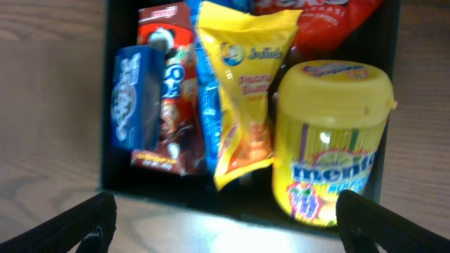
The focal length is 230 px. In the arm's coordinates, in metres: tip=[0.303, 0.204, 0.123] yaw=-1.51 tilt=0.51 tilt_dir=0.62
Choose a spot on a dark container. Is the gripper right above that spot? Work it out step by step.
Dark container: at (244, 203)
Where the gripper would land: (250, 174)
Error right in the image ≈ -0.005 m
Error up in the image ≈ -0.022 m
Image right, in the arm's axes = (cos(yaw), sin(yaw)) = (cos(-1.51), sin(-1.51)) = (0.061, -0.998)
Image up, in the arm's axes = (-sin(yaw), cos(yaw)) = (0.998, 0.061)
Move = error right × image right + error up × image up = -0.005 × (0.061, -0.998) + (-0.022) × (0.998, 0.061) = (-0.022, 0.004) m
Target = tip + move = (0.303, 0.204) + (-0.022, 0.004) = (0.281, 0.208) m
Distance to move = √((-0.022)² + 0.004²) = 0.022 m
Lined up (within 0.02 m)? 0.022 ≥ 0.02, so no
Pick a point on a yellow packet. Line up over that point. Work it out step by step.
Yellow packet: at (246, 39)
Where the gripper would land: (250, 174)
Error right in the image ≈ -0.002 m
Error up in the image ≈ 0.090 m
Image right, in the arm's axes = (cos(yaw), sin(yaw)) = (cos(-1.51), sin(-1.51)) = (0.061, -0.998)
Image up, in the arm's axes = (-sin(yaw), cos(yaw)) = (0.998, 0.061)
Move = error right × image right + error up × image up = -0.002 × (0.061, -0.998) + 0.090 × (0.998, 0.061) = (0.090, 0.007) m
Target = tip + move = (0.303, 0.204) + (0.090, 0.007) = (0.393, 0.211) m
Distance to move = √(0.090² + 0.007²) = 0.090 m
Lined up before moving (within 0.02 m)? 0.090 ≥ 0.02, so no
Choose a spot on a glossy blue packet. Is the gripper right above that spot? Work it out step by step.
Glossy blue packet: at (139, 65)
Where the gripper would land: (250, 174)
Error right in the image ≈ -0.078 m
Error up in the image ≈ 0.077 m
Image right, in the arm's axes = (cos(yaw), sin(yaw)) = (cos(-1.51), sin(-1.51)) = (0.061, -0.998)
Image up, in the arm's axes = (-sin(yaw), cos(yaw)) = (0.998, 0.061)
Move = error right × image right + error up × image up = -0.078 × (0.061, -0.998) + 0.077 × (0.998, 0.061) = (0.072, 0.083) m
Target = tip + move = (0.303, 0.204) + (0.072, 0.083) = (0.375, 0.287) m
Distance to move = √(0.072² + 0.083²) = 0.110 m
Lined up (within 0.02 m)? 0.110 ≥ 0.02, so no
